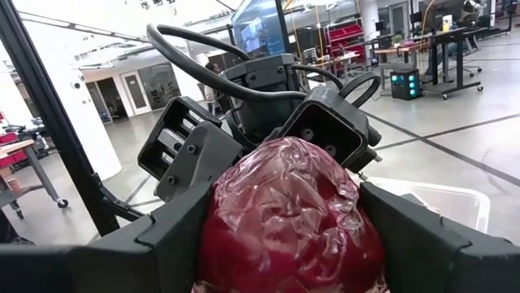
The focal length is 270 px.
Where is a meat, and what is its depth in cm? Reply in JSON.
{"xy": [289, 220], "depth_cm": 8.0}
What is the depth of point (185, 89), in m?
6.20
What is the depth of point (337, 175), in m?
0.10
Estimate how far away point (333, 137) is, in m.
0.17
